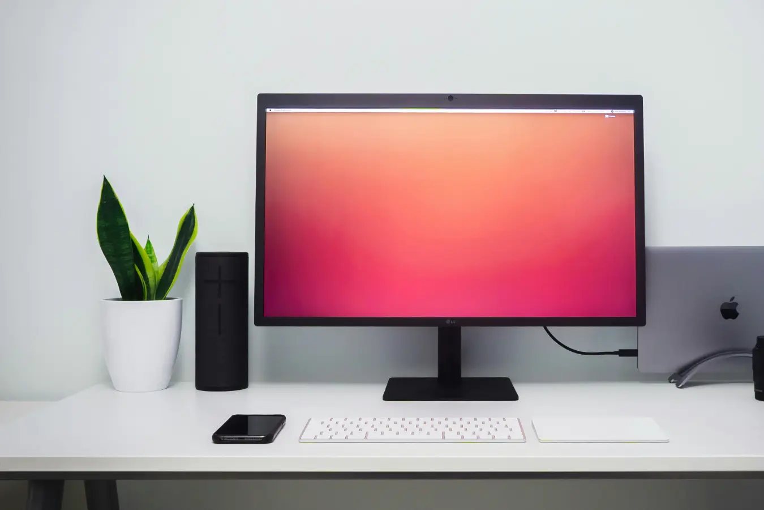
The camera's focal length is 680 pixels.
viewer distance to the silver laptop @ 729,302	1.116 meters
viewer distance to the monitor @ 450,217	1.052 meters
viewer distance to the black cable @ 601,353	1.204 meters
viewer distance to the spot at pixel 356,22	1.224 meters
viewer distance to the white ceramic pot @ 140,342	1.070 meters
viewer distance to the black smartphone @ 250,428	0.856 meters
